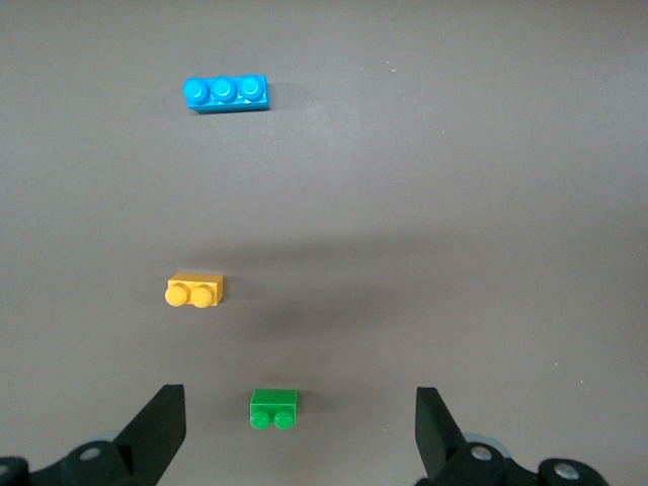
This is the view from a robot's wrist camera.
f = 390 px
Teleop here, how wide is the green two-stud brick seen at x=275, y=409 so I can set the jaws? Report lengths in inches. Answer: 2.6 inches
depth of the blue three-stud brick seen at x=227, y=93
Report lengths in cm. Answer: 44.6 centimeters
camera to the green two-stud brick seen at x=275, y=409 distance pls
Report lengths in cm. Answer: 53.5 centimeters
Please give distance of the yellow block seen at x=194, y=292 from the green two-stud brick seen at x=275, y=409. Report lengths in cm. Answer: 19.7 centimeters
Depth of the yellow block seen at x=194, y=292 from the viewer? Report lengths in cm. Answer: 48.5 centimeters
